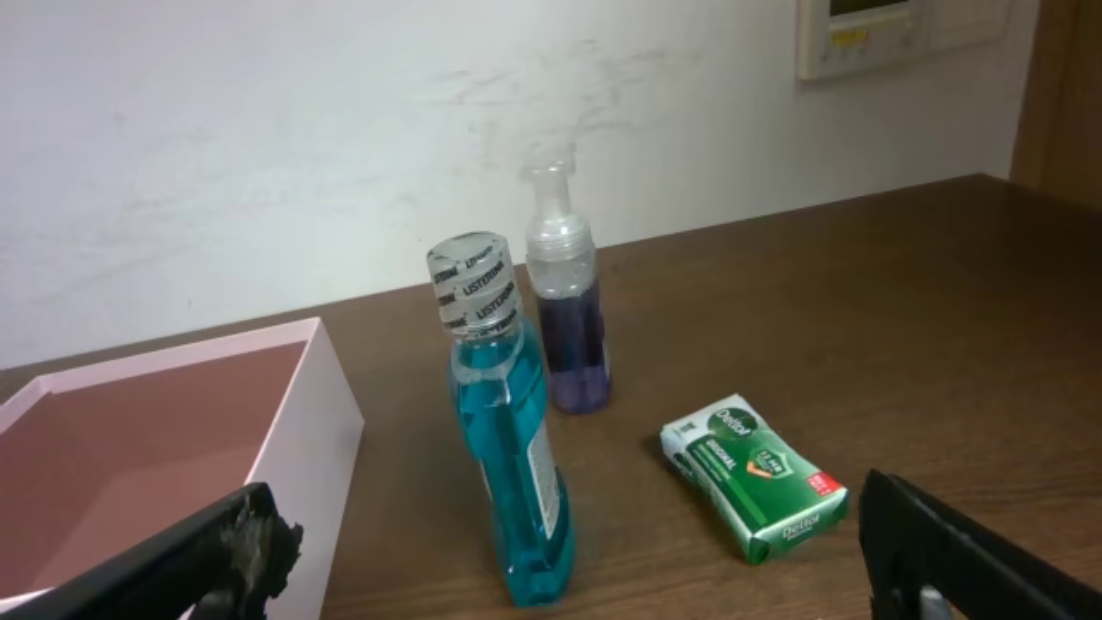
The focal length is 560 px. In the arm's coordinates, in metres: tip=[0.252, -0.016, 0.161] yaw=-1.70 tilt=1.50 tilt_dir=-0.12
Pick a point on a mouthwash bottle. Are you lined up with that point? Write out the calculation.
Mouthwash bottle: pixel (500, 388)
Where the gripper would land if lowered straight down: below the image
Error right in the image: about -0.027 m
Error up in the image: about 0.105 m
Image right, in the arm's axes = (cos(yaw), sin(yaw)) = (cos(-1.70), sin(-1.70)) = (-0.129, -0.992)
Image up, in the arm's axes = (-sin(yaw), cos(yaw)) = (0.992, -0.129)
Move = error right * image right + error up * image up = -0.027 * (-0.129, -0.992) + 0.105 * (0.992, -0.129) = (0.108, 0.013) m
New position = tip + move = (0.252, -0.016) + (0.108, 0.013) = (0.360, -0.003) m
Length of the move = sqrt(0.108^2 + 0.013^2) = 0.109 m
Lined up (within 0.02 m)? 0.109 >= 0.02, so no
